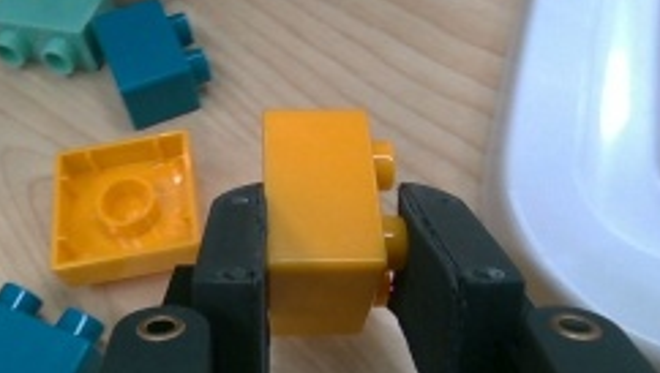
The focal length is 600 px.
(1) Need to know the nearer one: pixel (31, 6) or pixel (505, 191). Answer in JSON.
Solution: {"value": "pixel (505, 191)"}
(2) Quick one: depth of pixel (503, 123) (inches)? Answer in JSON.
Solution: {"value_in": 5.8}
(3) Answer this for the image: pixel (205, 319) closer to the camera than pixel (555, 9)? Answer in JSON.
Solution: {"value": true}
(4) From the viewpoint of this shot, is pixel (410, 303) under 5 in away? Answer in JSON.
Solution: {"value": true}
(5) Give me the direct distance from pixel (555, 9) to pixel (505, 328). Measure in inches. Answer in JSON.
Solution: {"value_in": 4.6}
